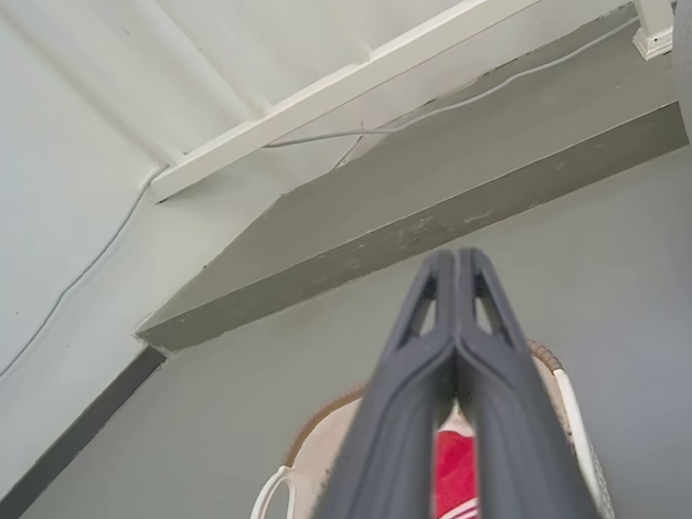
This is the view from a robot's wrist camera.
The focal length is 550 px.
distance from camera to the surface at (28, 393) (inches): 39.7
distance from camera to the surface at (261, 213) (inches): 43.9
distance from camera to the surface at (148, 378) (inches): 43.1
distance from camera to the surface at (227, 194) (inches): 42.3
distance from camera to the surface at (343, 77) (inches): 31.7
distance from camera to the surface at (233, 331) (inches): 40.2
